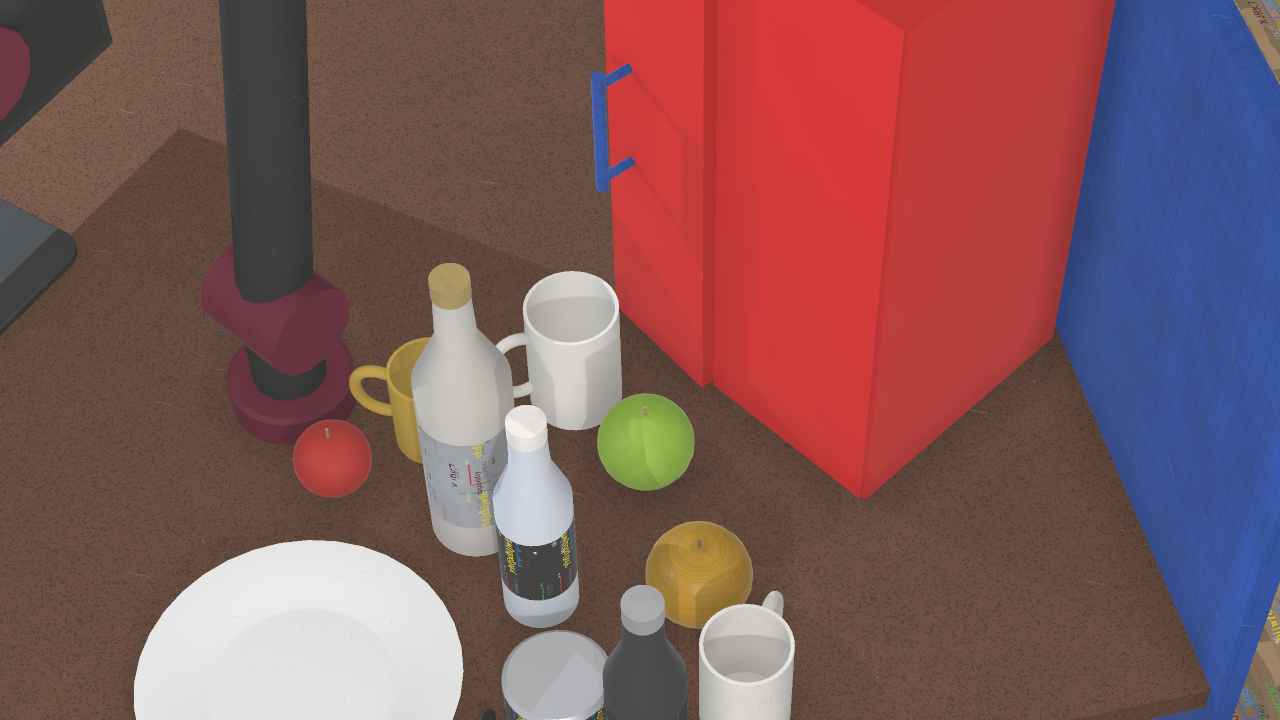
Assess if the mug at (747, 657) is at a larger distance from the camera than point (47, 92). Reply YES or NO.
NO
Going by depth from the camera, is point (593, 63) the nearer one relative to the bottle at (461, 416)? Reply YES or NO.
NO
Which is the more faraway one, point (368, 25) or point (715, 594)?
point (368, 25)
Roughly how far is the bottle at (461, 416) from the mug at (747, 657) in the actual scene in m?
0.29
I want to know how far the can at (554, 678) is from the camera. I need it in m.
1.83
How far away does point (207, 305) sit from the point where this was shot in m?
1.94
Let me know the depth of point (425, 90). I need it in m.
2.27
